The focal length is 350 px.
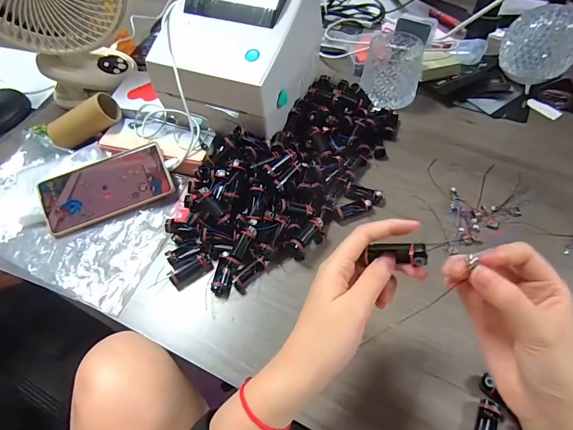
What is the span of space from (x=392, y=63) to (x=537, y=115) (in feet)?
0.786

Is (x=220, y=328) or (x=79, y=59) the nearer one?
(x=220, y=328)

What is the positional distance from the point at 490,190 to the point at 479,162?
0.049 meters

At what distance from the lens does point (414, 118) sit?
54.0 centimetres

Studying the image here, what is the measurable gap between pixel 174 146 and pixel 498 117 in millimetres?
480

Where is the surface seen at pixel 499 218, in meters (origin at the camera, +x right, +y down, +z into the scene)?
(0.264, 0.004, 0.433)

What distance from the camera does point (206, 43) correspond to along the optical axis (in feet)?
1.437

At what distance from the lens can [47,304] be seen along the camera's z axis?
3.671ft

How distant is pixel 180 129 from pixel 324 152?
206mm

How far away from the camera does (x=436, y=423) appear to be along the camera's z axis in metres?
0.320

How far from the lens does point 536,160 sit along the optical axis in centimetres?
49.0

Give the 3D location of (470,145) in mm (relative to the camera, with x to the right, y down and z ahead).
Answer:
(263, -99, 503)

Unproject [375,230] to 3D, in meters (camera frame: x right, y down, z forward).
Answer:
(0.068, 0.012, 0.270)

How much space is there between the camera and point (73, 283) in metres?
0.411

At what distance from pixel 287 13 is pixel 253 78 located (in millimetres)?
99

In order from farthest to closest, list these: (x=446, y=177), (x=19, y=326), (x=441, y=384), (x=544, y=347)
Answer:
(x=19, y=326) → (x=446, y=177) → (x=441, y=384) → (x=544, y=347)

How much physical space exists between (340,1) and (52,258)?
683mm

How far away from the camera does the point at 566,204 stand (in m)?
0.441

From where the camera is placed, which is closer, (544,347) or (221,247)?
(544,347)

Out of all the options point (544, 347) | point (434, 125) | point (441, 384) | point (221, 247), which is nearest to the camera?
point (544, 347)

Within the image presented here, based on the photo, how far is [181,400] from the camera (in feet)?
1.060

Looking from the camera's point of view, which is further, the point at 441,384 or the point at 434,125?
the point at 434,125

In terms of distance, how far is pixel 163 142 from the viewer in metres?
0.487
